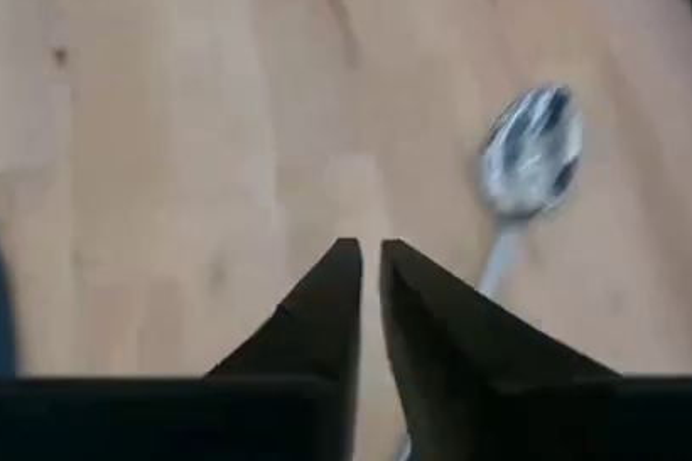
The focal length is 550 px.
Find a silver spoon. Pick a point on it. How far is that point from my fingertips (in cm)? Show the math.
Where the fingertips would meet: at (369, 258), depth ≈ 10.9 cm
Silver spoon: at (532, 151), depth ≈ 22.7 cm
Forward = object depth - fingertip depth = 22.7 - 10.9 = 11.8 cm
Right of the fingertips ≈ 8.0 cm
Down from the fingertips ≈ -2.5 cm
Total distance = sqrt(forward^2 + right^2 + down^2) = sqrt(11.8^2 + 8.0^2 + (-2.5)^2) = 14.5 cm
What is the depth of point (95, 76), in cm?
25.4
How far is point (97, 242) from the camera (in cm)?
22.1
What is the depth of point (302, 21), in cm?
26.9
